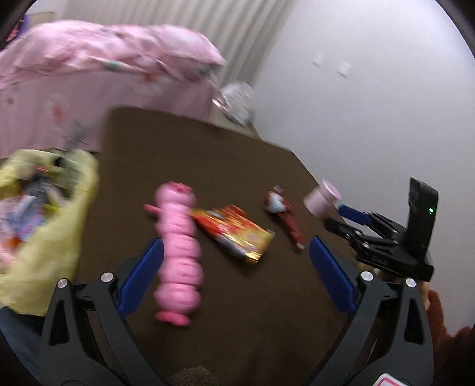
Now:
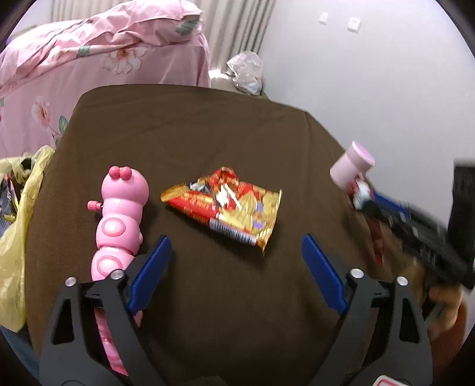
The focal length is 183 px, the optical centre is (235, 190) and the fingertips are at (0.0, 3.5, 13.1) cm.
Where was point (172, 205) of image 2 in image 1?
[196, 219]
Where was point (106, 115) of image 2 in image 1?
[142, 138]
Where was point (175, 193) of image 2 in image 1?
[198, 213]
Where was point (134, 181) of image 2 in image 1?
[188, 193]
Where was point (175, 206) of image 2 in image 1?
[197, 220]
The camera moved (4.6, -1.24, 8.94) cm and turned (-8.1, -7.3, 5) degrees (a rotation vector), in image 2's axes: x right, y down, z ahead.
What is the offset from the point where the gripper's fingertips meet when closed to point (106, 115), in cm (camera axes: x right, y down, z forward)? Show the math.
In image 1: (142, 138)
Lens distortion: too large to triangulate
Estimated depth ≈ 19.1 cm
Right of the camera ≈ -18.0 cm
Down from the camera ≈ -10.4 cm
From the fingertips = (right, down, depth) - fingertips = (-18.0, -10.4, 19.1) - (0.0, 3.5, 13.1) = (-18.0, -13.9, 6.0) cm
Would the fingertips close on that exact spot? no
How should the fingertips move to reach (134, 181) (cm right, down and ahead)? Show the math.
In image 1: (188, 193)
Lens distortion: too large to triangulate
Estimated depth ≈ 11.4 cm
Right of the camera ≈ -7.1 cm
Down from the camera ≈ -0.6 cm
From the fingertips = (right, down, depth) - fingertips = (-7.1, -0.6, 11.4) - (0.0, 3.5, 13.1) = (-7.1, -4.1, -1.7) cm
Would the fingertips close on that exact spot? no
